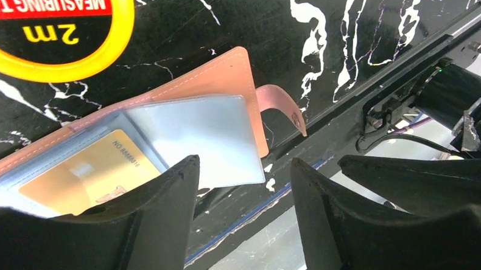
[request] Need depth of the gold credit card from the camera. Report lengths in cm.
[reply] 14.4 centimeters
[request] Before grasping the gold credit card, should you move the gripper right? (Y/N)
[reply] N
